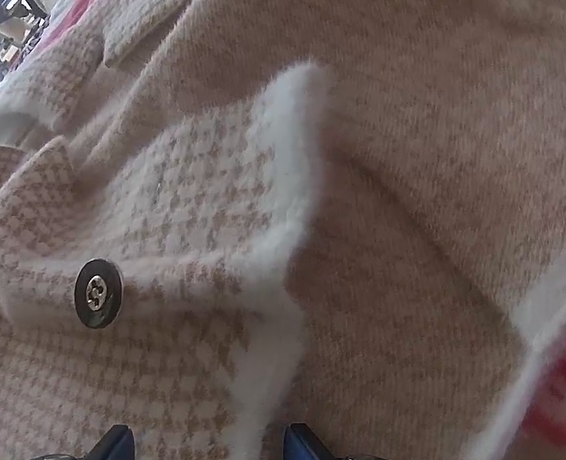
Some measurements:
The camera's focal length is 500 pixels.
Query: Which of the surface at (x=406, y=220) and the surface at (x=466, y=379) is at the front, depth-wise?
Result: surface at (x=466, y=379)
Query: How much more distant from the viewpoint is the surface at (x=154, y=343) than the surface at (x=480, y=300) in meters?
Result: 0.045
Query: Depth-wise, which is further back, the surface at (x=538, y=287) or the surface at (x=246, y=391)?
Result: surface at (x=246, y=391)
